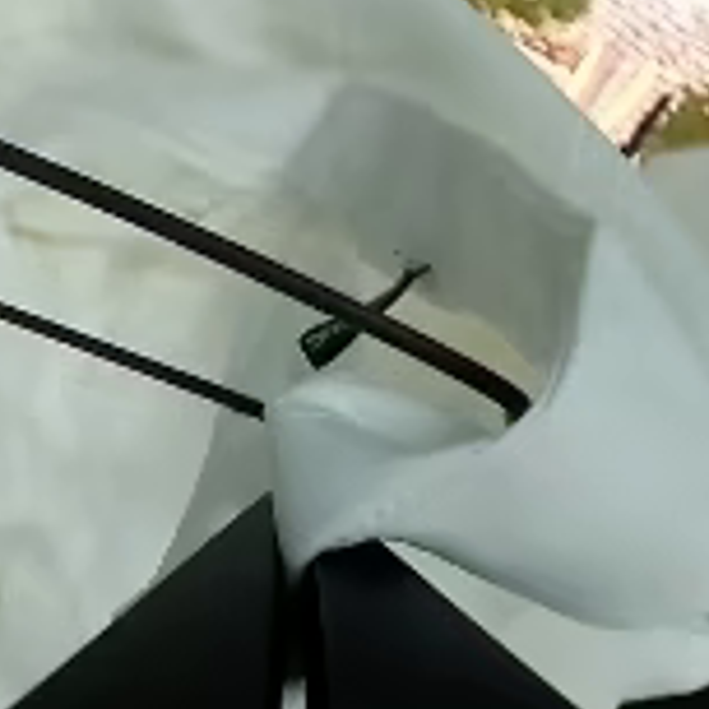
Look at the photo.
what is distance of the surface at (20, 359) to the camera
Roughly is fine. 43 centimeters
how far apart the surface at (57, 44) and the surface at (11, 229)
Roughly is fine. 7 centimeters
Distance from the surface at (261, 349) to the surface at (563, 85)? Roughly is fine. 15 centimeters
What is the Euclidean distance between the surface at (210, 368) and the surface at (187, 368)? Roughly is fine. 1 centimeter
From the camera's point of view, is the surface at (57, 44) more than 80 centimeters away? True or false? false
